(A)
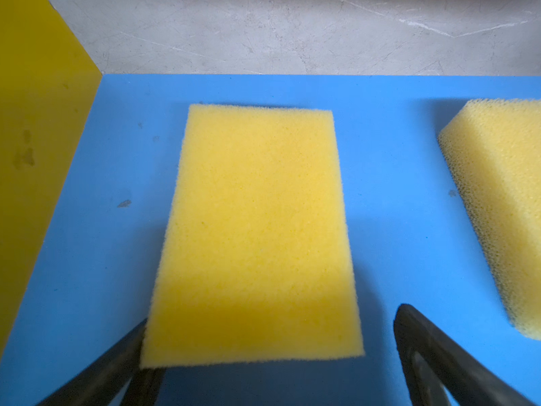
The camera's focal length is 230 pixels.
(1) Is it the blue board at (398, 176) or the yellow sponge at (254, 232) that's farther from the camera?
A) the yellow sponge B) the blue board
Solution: B)
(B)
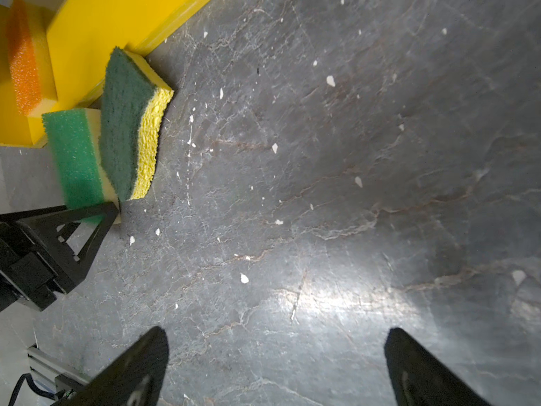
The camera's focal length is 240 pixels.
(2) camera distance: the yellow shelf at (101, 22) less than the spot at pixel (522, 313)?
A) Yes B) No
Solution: B)
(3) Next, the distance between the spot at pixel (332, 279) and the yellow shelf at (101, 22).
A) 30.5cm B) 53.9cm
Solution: A)
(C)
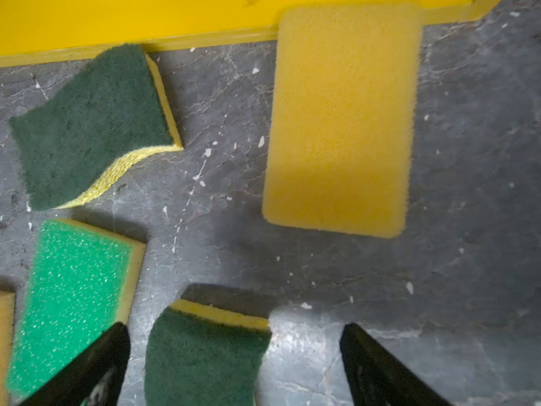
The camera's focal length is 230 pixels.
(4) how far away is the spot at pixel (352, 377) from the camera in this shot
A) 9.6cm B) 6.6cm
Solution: A)
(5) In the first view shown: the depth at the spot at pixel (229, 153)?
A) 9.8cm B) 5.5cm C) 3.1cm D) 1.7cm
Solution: A)
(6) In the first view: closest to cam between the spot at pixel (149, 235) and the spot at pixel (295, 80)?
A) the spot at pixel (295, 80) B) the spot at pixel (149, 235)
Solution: B)
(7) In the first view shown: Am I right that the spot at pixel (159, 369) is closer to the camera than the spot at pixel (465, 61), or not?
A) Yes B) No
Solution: A)
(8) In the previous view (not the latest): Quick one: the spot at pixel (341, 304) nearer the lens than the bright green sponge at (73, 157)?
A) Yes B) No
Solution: A)
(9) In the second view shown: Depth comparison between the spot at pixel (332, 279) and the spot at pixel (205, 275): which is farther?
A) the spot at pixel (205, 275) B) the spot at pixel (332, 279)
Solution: A)
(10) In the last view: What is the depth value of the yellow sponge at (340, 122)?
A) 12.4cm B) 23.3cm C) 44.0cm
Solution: A)
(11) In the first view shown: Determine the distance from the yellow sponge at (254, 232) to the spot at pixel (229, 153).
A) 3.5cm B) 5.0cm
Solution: A)
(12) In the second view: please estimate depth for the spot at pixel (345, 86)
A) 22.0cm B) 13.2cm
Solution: B)
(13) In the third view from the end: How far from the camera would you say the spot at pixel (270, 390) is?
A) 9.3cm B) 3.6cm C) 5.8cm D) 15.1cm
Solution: A)
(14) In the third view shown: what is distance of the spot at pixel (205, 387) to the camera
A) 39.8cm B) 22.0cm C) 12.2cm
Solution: C)
